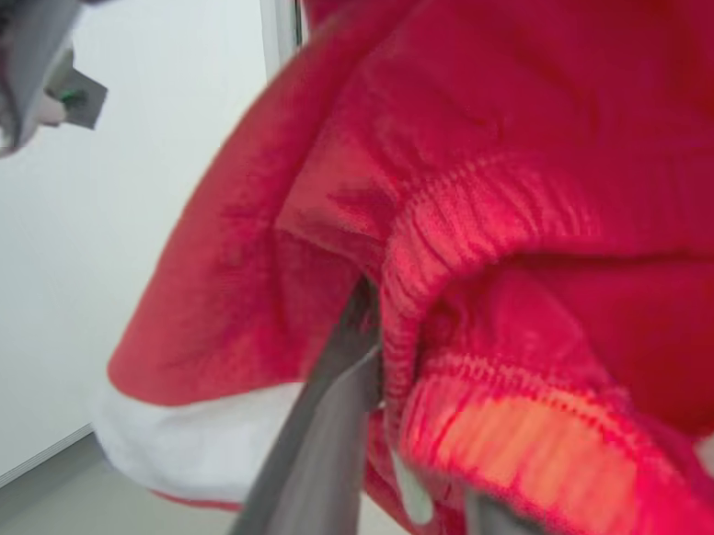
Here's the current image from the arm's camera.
How far into the scene is the spot at pixel (118, 511), counting from the camera? A rough figure will do.
Answer: approximately 644 mm
How far into the scene is the spot at pixel (69, 357), counting from the camera? A rough figure will do.
Answer: approximately 605 mm
How far into the scene is the spot at pixel (25, 290), counting from the camera? A rough figure will do.
Answer: approximately 545 mm
How far into the scene is the spot at pixel (189, 72), counting from the camera? A rough figure will do.
Answer: approximately 593 mm
How far into the scene is the spot at pixel (14, 491), counting from the camera? A rough figure will do.
Answer: approximately 655 mm
